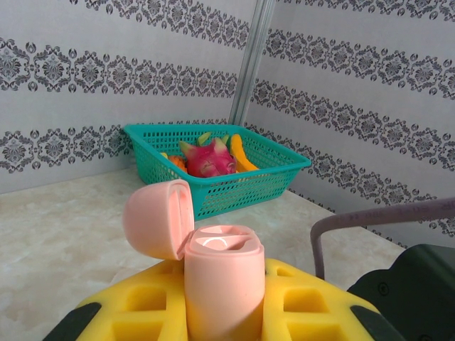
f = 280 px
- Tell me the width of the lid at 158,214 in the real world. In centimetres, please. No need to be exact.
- about 2 cm
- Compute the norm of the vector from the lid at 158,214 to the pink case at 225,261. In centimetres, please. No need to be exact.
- about 2 cm
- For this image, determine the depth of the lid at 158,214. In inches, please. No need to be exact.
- about 3 in
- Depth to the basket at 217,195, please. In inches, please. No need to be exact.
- about 19 in
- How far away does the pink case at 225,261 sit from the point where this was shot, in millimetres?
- about 62 mm
